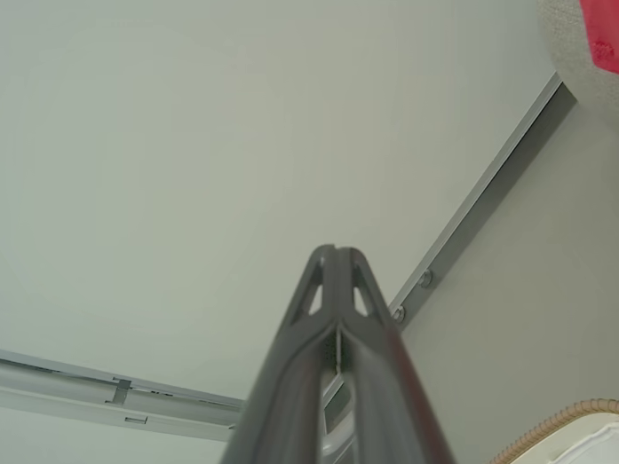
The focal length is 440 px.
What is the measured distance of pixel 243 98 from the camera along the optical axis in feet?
1.984

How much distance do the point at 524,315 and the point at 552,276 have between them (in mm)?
72

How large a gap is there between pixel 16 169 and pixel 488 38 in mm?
688

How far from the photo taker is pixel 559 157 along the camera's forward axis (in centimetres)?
66.3

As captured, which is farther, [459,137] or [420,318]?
[420,318]

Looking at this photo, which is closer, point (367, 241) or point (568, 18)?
point (568, 18)

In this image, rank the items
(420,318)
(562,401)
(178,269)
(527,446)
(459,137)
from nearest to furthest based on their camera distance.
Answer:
(527,446), (562,401), (459,137), (178,269), (420,318)

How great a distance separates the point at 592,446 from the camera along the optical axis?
0.387 metres

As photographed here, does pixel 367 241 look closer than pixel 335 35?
No

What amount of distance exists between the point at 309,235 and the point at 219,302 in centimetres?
21.1

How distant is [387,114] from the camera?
0.634 meters

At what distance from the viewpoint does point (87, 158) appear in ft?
2.058

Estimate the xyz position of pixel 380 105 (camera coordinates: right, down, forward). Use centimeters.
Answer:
(10.4, -18.5, 62.6)

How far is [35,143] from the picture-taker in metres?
0.604

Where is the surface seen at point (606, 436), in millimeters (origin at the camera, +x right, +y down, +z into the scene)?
(264, 182, 375)

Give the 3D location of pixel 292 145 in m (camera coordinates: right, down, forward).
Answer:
(-0.025, -0.129, 0.648)

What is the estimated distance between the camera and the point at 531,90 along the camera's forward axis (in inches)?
24.80

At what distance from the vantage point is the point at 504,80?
24.39 inches

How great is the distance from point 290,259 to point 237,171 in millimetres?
186

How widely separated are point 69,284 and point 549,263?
0.762 metres

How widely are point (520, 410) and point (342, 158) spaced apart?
0.439 m

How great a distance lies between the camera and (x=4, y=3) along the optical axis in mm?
510

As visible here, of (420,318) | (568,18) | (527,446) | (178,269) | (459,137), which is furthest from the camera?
(420,318)
